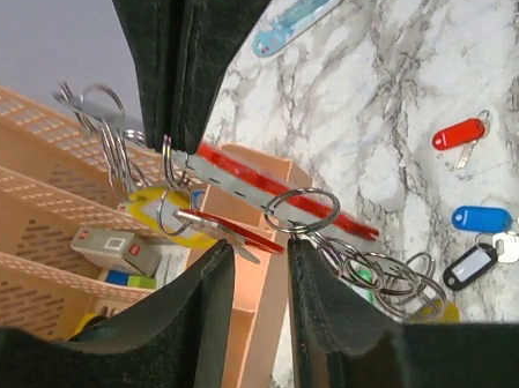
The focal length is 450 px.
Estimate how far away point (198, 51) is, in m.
0.114
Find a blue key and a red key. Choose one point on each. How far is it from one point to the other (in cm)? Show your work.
Blue key: pixel (469, 218), depth ≈ 37.9 cm
Red key: pixel (469, 129), depth ≈ 41.7 cm
Gap in the image plane ≈ 8.2 cm
Depth gap = 41.7 - 37.9 = 3.8 cm
Total distance = √(gap in the image plane² + depth gap²) = √(8.2² + 3.8²) = 9.0 cm
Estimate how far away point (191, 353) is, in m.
0.084
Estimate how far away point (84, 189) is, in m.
0.624
